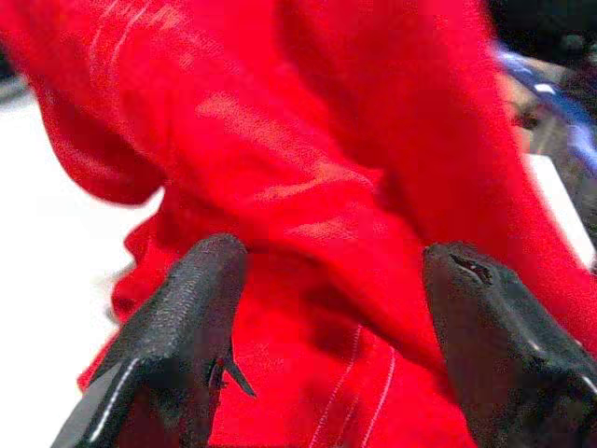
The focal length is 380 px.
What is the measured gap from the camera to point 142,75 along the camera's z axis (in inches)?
5.31

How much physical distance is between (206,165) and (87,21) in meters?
0.072

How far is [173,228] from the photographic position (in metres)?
0.201

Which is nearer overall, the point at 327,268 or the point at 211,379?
the point at 211,379

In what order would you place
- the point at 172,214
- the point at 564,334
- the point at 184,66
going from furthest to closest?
the point at 172,214 → the point at 184,66 → the point at 564,334

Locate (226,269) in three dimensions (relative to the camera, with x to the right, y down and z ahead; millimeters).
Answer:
(-16, 9, 79)

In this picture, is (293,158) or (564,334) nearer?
(564,334)

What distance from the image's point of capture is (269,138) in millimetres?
134

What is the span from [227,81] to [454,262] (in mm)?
100

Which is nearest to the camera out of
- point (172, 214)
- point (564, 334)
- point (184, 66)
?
point (564, 334)

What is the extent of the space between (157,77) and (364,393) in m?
0.141

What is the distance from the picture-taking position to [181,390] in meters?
0.061

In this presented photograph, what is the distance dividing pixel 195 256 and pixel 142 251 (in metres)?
0.173

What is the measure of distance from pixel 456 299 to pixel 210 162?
94 millimetres

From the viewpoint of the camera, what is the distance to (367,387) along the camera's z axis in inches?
5.74

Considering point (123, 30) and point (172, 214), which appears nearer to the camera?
point (123, 30)

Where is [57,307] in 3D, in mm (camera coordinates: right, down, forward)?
(-165, 55, 250)

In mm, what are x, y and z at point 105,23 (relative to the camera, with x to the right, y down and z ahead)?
(-72, -74, 137)

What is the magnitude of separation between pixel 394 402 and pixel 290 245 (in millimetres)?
71

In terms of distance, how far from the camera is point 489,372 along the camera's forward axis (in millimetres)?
69

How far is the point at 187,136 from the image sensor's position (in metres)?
0.135

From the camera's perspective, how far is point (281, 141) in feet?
0.443

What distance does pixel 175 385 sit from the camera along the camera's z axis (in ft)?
0.194
